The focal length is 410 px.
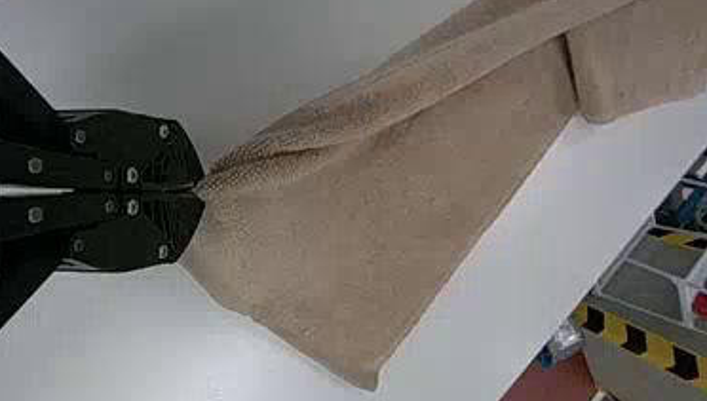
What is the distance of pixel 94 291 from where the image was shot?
0.889 feet

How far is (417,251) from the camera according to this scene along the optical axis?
15.90 inches

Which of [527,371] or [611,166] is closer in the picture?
[611,166]

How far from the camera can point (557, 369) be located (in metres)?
2.298

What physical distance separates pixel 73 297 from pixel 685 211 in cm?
283.7

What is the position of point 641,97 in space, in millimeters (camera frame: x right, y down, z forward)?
(344, -123, 495)

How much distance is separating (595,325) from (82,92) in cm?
240.6

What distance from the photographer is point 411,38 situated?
369 mm

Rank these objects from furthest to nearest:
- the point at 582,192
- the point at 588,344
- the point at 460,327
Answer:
1. the point at 588,344
2. the point at 582,192
3. the point at 460,327

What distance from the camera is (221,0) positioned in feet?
0.917

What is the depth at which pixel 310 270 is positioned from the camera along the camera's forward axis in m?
0.359

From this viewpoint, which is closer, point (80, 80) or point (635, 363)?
point (80, 80)

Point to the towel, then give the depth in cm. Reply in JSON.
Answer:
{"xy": [390, 210], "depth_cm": 38.4}

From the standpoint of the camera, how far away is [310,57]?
1.062 feet

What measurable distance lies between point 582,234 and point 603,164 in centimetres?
9.4

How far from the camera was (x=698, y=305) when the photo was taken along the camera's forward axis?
5.641 ft

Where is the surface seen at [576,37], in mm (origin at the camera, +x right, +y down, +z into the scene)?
(233, -171, 430)

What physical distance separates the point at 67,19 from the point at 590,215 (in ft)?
1.901
